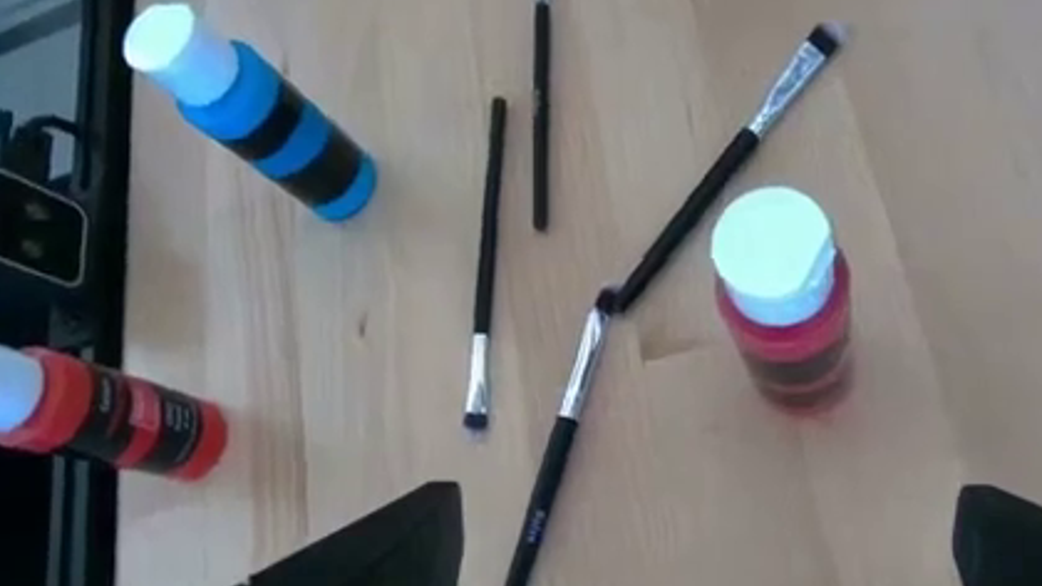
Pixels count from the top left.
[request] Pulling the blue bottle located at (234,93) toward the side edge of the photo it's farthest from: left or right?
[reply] right
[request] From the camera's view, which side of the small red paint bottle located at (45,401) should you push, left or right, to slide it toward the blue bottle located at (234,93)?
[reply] left
